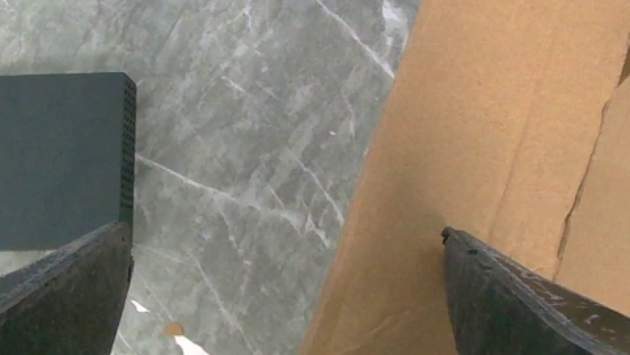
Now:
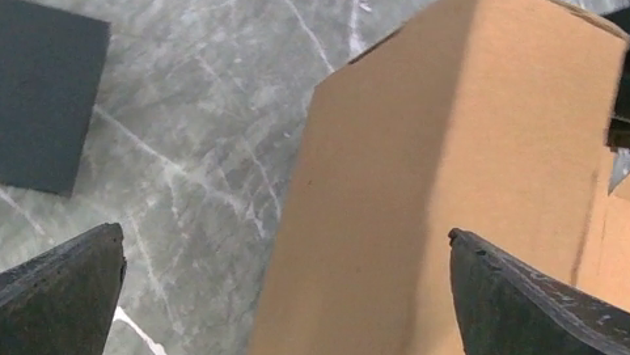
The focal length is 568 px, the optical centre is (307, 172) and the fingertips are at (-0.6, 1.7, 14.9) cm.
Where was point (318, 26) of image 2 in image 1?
[344, 6]
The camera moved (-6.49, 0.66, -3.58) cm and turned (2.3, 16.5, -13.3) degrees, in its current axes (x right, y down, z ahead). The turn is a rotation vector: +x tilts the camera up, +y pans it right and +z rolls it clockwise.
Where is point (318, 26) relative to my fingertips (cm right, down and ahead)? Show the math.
Match in image 1: (344, 6)
Lens distortion: small
Without the rotation = (344, 6) rotated by (-2.3, -16.5, 13.3) degrees = (216, 22)
Parallax in x = 216 - 318 = -102 px
Pixels from centre = 216 - 307 = -91 px
Depth = (focal length × move right - pixels from centre × move ahead) / parallax = (568 × (-6.49) - (-91) × (-3.58)) / (-102) = (-3686.32 - 325.78) / (-102) = -4012.1 / (-102) = 39.3 cm
Right of the camera = (x - centre x) × depth / focal length = (318 - 307) × 39.3 / 568 = 0.8 cm
Down from the camera = (y - centre y) × depth / focal length = (26 - 172) × 39.3 / 568 = -10.1 cm
Offset = (right, down, depth) - fingertips = (0.8, -10.1, 39.3) - (-0.6, 1.7, 14.9) = (1.4, -11.8, 24.4) cm
Would closing now pinch that exact spot? no
